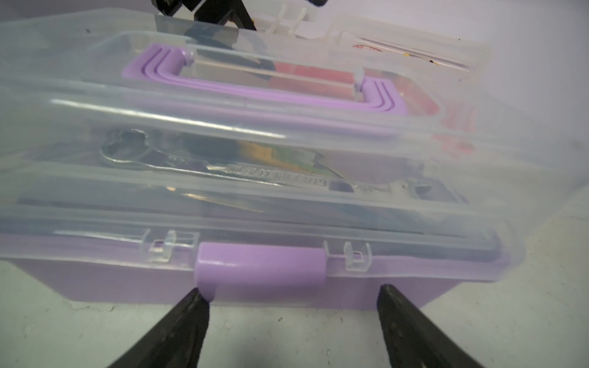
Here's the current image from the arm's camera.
Up/down (gripper camera) from the tool axis to the purple handle located at [158, 65] - Up
tool tip to the purple latch located at [248, 274] - 3.2cm
tool tip to the purple handle located at [158, 65] along axis - 4.1cm
side shift to align with the purple handle located at [158, 65] - Left by 6.0cm
